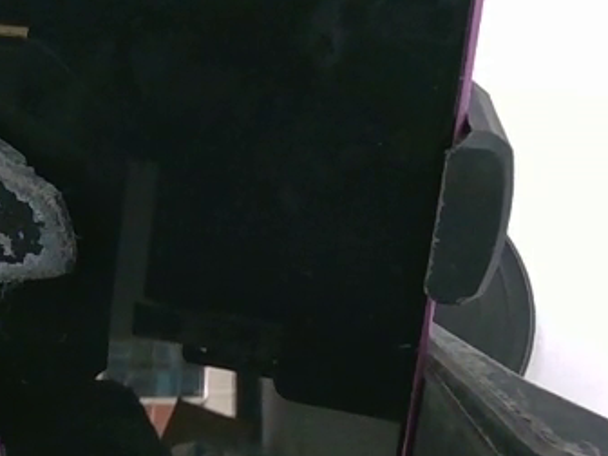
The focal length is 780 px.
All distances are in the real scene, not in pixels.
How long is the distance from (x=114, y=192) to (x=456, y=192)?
0.046m

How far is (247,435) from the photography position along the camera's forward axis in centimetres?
12.5

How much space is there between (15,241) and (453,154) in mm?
59

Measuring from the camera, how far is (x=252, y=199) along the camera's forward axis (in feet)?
0.351

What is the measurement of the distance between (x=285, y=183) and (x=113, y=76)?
27mm

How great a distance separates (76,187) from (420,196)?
0.047 metres

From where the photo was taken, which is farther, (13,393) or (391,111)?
(13,393)

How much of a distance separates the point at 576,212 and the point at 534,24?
7.8cm

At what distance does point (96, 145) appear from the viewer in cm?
10.3

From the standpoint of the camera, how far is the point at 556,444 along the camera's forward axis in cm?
8.9

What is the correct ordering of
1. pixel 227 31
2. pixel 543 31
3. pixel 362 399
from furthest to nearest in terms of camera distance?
pixel 543 31
pixel 362 399
pixel 227 31

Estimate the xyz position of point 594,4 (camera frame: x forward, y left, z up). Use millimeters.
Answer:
(325, -114, 89)

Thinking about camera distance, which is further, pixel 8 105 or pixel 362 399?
pixel 362 399

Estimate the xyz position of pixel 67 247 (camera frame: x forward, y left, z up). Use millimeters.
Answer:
(105, 33, -3)

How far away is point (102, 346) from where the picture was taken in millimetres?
118

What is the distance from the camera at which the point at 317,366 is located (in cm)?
11.9

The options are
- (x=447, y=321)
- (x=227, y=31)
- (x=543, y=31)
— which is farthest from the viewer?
(x=543, y=31)

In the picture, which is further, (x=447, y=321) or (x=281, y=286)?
(x=447, y=321)

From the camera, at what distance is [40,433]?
12.6 centimetres

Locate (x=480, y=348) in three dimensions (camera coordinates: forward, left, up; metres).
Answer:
(0.297, -0.064, -0.044)

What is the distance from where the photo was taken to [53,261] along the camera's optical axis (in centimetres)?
10.3

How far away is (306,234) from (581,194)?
0.229 m

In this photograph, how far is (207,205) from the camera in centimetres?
10.7
